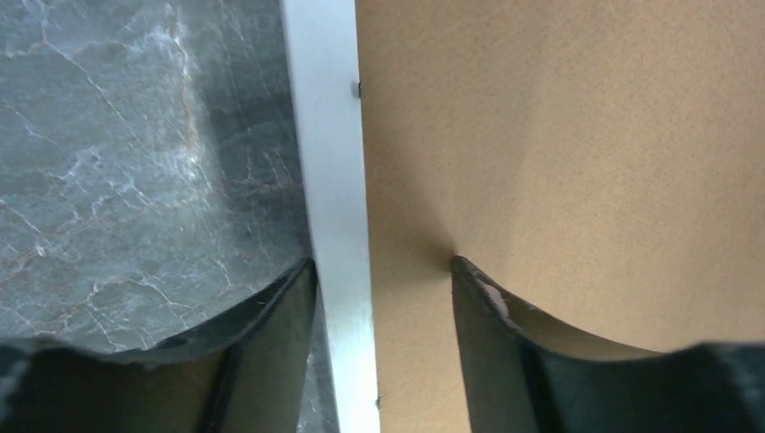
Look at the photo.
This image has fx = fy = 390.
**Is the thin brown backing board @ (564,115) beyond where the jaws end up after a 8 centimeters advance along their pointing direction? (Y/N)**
N

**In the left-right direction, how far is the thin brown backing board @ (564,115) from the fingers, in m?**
right: 0.067

